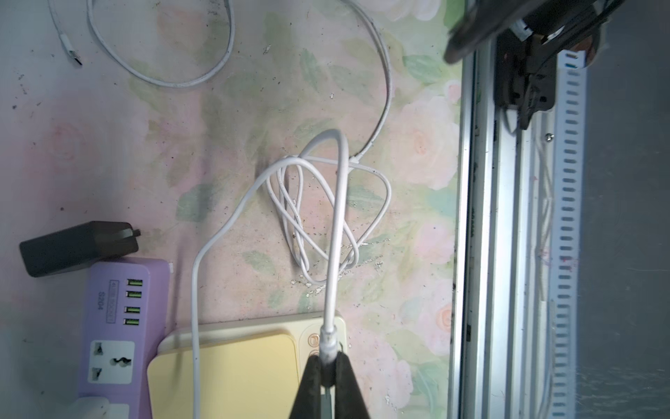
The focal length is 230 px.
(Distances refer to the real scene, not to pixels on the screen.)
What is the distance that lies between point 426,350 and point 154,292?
0.282 m

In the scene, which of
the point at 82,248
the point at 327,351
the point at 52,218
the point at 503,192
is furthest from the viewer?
the point at 503,192

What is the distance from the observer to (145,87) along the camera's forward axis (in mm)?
224

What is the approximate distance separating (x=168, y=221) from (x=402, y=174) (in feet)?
0.799

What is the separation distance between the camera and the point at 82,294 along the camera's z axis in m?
0.219

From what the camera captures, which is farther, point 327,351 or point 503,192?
point 503,192

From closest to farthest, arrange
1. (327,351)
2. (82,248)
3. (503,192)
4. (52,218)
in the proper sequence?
(327,351), (82,248), (52,218), (503,192)

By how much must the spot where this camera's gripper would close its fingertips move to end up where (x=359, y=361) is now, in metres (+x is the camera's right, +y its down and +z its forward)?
(0.035, 0.088, 0.157)

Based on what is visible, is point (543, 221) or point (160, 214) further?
point (543, 221)

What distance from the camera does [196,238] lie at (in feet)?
0.756

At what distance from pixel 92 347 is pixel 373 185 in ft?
0.938

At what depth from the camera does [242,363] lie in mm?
205

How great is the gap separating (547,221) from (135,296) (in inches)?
17.34

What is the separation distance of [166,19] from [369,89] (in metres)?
0.208

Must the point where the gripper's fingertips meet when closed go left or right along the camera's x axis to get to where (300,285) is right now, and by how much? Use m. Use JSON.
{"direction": "left", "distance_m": 0.028}

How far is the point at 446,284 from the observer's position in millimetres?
268

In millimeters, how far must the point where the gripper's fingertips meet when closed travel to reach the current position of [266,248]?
159

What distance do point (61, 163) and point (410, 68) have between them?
0.355 metres

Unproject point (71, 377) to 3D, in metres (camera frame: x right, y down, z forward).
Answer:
(-0.240, 0.134, 0.218)

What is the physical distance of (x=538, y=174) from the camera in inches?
10.95

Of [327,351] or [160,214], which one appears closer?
[327,351]

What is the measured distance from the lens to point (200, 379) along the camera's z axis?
201 mm

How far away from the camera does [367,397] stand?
25.4cm

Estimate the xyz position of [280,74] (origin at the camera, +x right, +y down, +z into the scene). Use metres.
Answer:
(-0.048, -0.143, 0.240)

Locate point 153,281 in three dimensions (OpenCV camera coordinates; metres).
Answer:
(-0.152, 0.047, 0.204)

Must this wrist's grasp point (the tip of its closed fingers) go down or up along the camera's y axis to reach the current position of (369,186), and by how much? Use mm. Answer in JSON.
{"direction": "up", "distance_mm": 88}

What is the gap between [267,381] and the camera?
208 mm
